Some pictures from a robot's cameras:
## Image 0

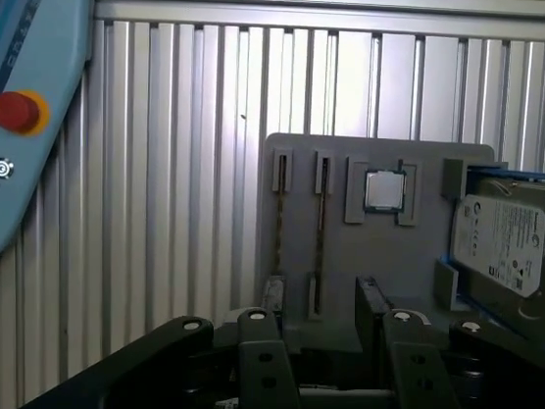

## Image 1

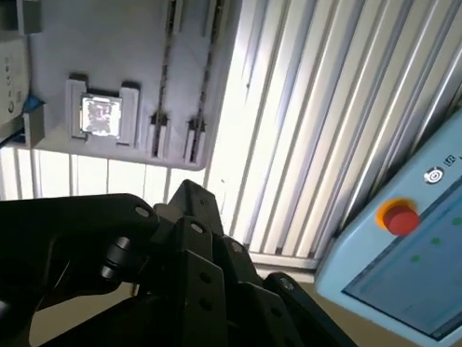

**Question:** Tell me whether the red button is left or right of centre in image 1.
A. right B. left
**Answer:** A

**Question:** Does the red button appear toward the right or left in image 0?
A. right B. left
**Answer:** B

